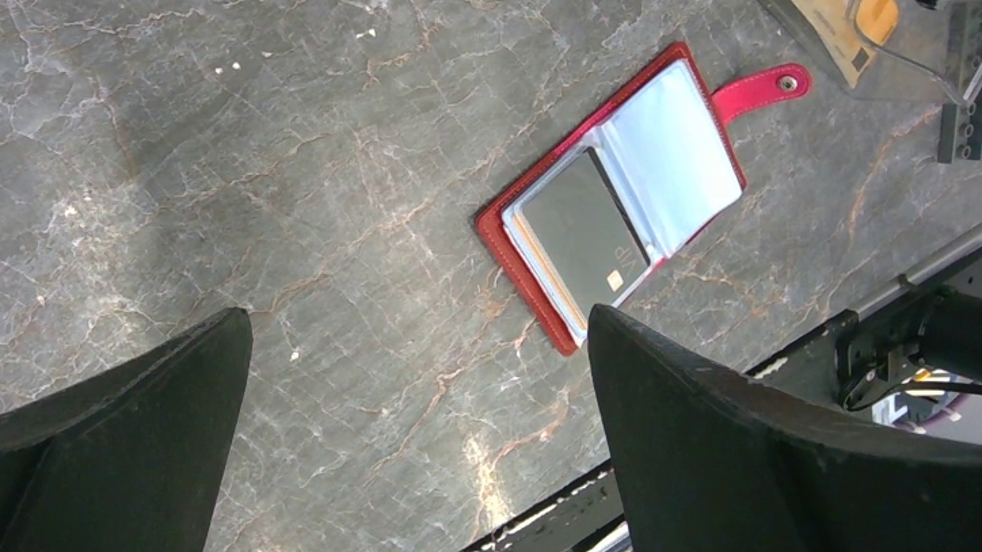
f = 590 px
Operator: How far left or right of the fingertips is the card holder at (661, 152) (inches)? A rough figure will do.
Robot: right 5
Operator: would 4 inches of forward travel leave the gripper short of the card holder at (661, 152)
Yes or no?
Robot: yes
